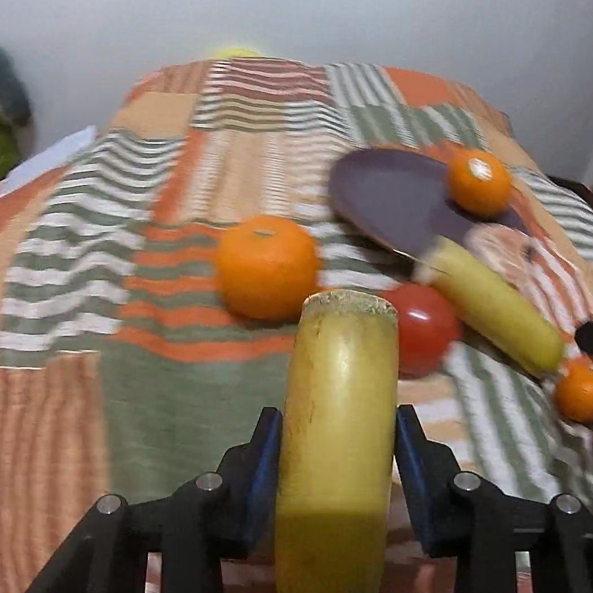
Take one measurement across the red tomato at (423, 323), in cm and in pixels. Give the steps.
Actual span ≈ 4.7 cm
Edges: (415, 284), (434, 371)
Span in the image = √((434 − 415)² + (371 − 284)²) = 89 px
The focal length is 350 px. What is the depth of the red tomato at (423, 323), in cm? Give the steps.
Depth = focal length × actual span / span in the image = 350 × 4.7 / 89 = 18.5 cm
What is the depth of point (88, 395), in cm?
14.1
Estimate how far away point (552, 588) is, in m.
0.046
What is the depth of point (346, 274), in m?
0.230
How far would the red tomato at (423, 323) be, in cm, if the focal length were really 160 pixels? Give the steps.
Depth = focal length × actual span / span in the image = 160 × 4.7 / 89 = 8.4 cm
